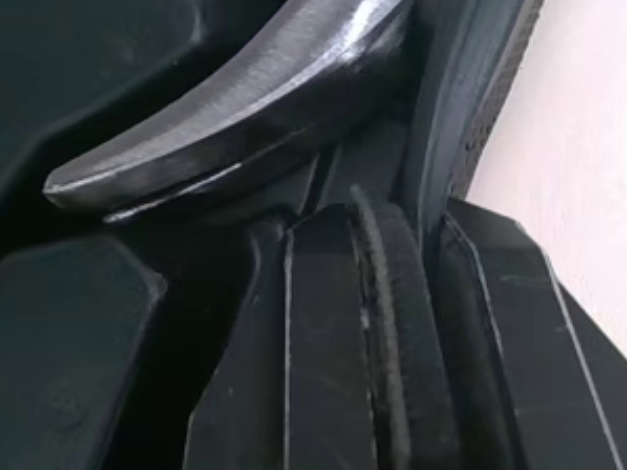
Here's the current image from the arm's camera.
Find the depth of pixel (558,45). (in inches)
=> 5.5
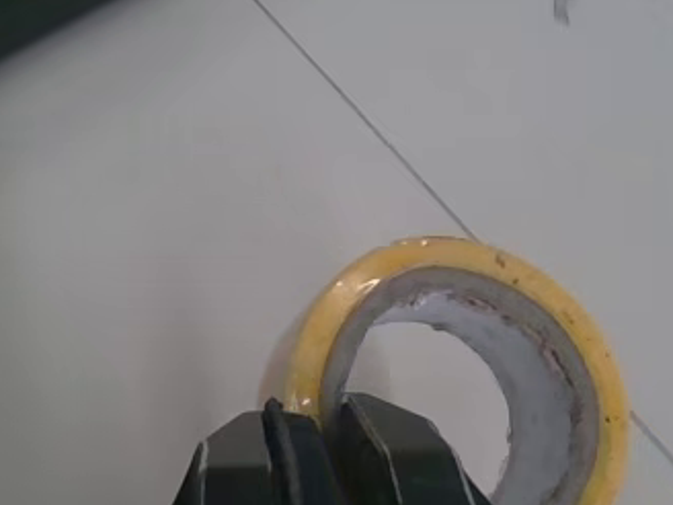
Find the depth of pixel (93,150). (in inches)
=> 6.5
